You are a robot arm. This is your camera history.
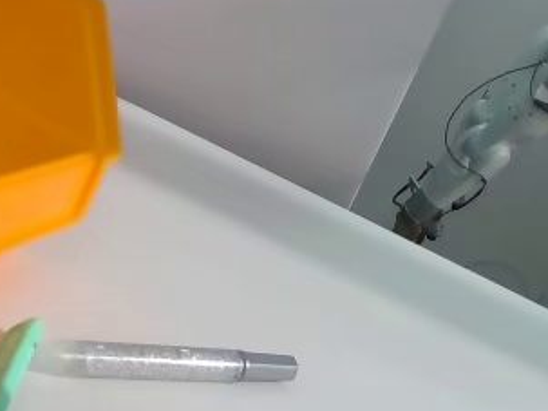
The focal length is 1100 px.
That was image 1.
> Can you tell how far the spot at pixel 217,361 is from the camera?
The camera is separated from the spot at pixel 217,361 by 46.8 centimetres.
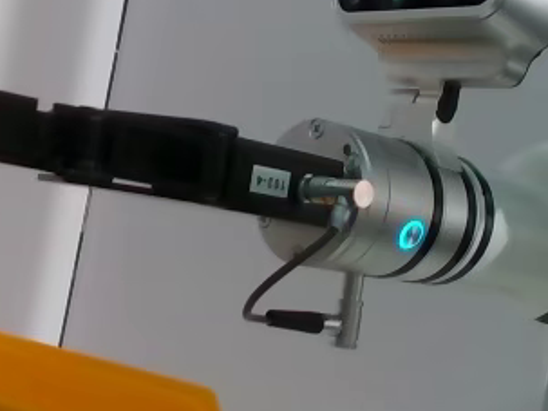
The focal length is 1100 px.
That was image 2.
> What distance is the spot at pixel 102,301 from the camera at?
The range from the camera to the spot at pixel 102,301 is 91.5 centimetres.
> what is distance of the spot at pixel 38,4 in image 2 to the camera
The distance from the camera to the spot at pixel 38,4 in image 2 is 81.2 centimetres.
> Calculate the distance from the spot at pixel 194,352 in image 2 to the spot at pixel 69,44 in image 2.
Going straight from the spot at pixel 194,352 in image 2 to the spot at pixel 69,44 in image 2 covers 26.1 centimetres.
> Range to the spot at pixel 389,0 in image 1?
The spot at pixel 389,0 in image 1 lies at roughly 79.6 centimetres from the camera.
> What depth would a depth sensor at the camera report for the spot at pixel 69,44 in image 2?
The range from the camera to the spot at pixel 69,44 in image 2 is 86.0 centimetres.
